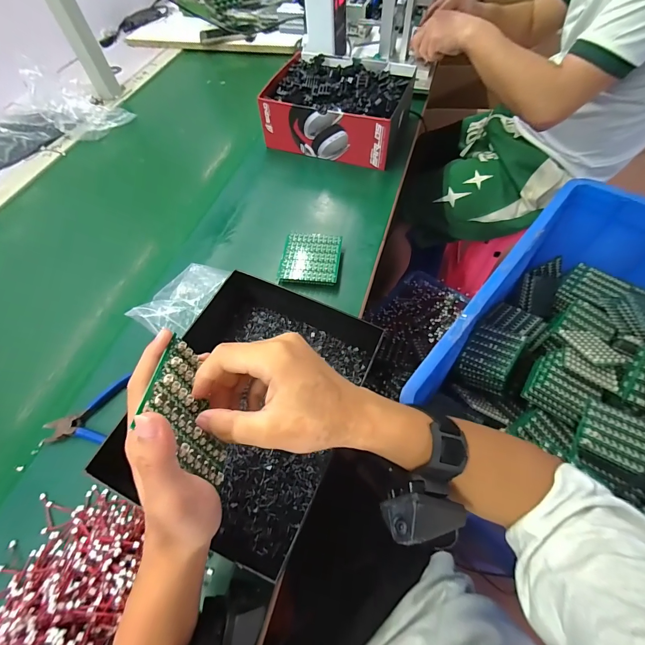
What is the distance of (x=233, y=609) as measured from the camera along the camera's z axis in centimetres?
23.3

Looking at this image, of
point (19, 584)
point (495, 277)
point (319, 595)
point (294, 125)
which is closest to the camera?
point (19, 584)

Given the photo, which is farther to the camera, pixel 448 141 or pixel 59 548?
pixel 448 141

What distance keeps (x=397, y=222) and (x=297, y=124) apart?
0.42 metres

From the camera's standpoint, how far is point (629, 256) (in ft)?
2.19

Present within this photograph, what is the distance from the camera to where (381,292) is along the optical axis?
1.03m

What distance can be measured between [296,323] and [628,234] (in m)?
0.69

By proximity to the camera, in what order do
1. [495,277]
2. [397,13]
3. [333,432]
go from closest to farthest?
[333,432] → [495,277] → [397,13]

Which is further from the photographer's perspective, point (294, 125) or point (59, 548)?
point (294, 125)

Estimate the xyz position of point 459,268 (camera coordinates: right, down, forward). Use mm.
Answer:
(474, -186, 1159)

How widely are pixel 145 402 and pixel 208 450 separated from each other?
60 mm

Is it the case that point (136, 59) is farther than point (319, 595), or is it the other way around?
point (136, 59)

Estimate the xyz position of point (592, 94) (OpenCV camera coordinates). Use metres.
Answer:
(0.464, -0.392, 0.573)

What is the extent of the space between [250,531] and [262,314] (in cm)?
22.4

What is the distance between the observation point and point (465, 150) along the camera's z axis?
0.97 metres

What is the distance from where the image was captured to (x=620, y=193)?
0.61 metres

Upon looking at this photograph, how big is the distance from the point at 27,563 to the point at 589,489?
0.50 m

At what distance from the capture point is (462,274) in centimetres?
113.0

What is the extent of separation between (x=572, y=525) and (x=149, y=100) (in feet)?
3.52

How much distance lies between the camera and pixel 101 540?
1.000ft

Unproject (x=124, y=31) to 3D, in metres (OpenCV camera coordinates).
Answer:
(-0.637, -0.936, 1.073)

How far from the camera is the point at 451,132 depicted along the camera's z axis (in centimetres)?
104.4

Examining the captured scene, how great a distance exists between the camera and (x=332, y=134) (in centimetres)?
58.5
